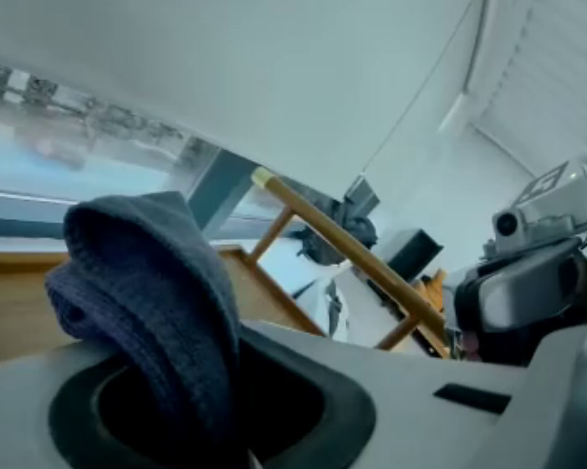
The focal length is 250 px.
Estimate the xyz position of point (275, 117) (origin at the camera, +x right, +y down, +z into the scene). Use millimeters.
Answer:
(-30, -260, 530)

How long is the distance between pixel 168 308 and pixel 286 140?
0.62 metres

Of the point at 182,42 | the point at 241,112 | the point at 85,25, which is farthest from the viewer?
the point at 241,112

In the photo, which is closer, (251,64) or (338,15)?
(251,64)

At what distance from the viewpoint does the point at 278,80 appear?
45.7 cm

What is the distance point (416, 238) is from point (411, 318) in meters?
3.59

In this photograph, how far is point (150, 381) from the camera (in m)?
0.07

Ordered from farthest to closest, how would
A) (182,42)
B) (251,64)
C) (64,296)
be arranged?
(251,64), (182,42), (64,296)

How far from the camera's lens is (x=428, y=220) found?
356.5cm

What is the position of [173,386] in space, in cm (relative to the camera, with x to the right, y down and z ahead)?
(-3.4, 5.0, 6.9)

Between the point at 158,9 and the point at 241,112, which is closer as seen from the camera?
the point at 158,9

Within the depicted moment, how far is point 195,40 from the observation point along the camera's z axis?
270mm

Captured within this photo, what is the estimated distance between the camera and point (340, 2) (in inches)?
16.81

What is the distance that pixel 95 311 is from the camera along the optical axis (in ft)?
0.20

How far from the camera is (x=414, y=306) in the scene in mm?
343

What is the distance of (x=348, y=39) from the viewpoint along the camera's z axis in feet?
1.75

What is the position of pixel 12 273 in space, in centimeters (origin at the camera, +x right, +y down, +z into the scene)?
(-20.3, 4.1, 11.3)

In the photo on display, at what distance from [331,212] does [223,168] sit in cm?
93.1

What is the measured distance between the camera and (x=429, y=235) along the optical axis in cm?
357.9

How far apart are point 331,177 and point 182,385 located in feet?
3.43

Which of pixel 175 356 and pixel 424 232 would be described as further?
pixel 424 232

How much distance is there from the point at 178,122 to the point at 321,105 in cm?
42.5

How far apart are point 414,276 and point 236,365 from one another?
12.884 ft
